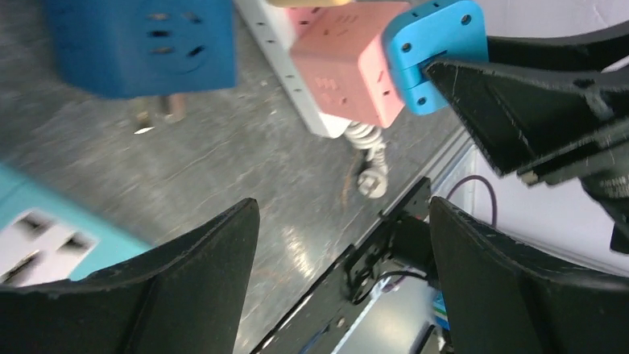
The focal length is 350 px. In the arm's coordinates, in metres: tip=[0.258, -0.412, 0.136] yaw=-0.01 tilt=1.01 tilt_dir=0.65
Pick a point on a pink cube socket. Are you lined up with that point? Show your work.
Pink cube socket: pixel (342, 68)
Going straight down, the gripper lands at: (191, 151)
Gap right in the image ≈ 0.065 m
Gap up in the image ≈ 0.051 m
Image right, in the arm's axes = (cos(yaw), sin(yaw)) = (cos(-0.01), sin(-0.01)) = (1.000, -0.010)
Image up, in the arm's axes = (-sin(yaw), cos(yaw)) = (0.010, 1.000)
Move = gap right × image right + gap up × image up = 0.065 × (1.000, -0.010) + 0.051 × (0.010, 1.000) = (0.066, 0.050) m
Goal = tip + move = (0.258, -0.412) + (0.066, 0.050) = (0.324, -0.362) m
Distance to move = √(0.066² + 0.050²) = 0.083 m
Lined up (within 0.02 m)? 0.083 ≥ 0.02, so no
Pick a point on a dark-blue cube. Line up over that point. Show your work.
Dark-blue cube: pixel (136, 27)
Going straight down, the gripper lands at: (191, 151)
Gap right in the image ≈ -0.045 m
Gap up in the image ≈ 0.073 m
Image right, in the arm's axes = (cos(yaw), sin(yaw)) = (cos(-0.01), sin(-0.01)) = (1.000, -0.010)
Image up, in the arm's axes = (-sin(yaw), cos(yaw)) = (0.010, 1.000)
Move = gap right × image right + gap up × image up = -0.045 × (1.000, -0.010) + 0.073 × (0.010, 1.000) = (-0.044, 0.073) m
Goal = tip + move = (0.258, -0.412) + (-0.044, 0.073) = (0.214, -0.339) m
Distance to move = √((-0.044)² + 0.073²) = 0.085 m
Lined up already (within 0.02 m)? 0.085 ≥ 0.02, so no
